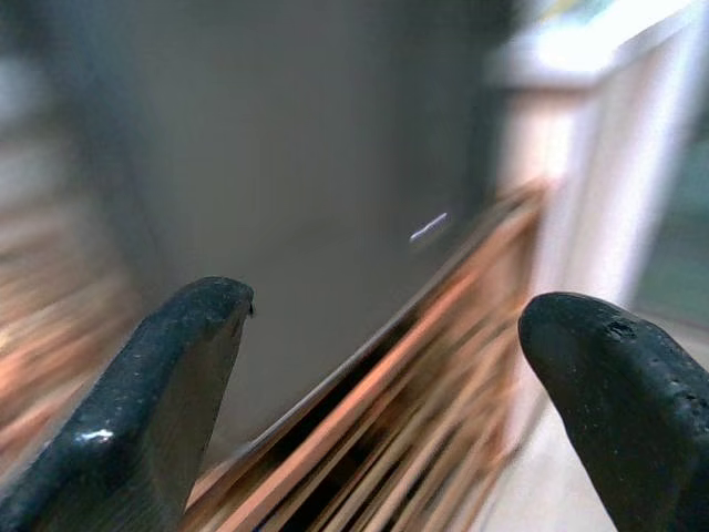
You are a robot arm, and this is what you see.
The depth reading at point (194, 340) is 2.8 in.
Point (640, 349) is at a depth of 2.6 in.
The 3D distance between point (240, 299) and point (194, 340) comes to 0.8 in.
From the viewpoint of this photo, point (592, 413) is 3.1 in away.
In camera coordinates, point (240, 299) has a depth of 3.6 in.
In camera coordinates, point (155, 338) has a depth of 2.6 in.
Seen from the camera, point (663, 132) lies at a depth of 34.5 in.
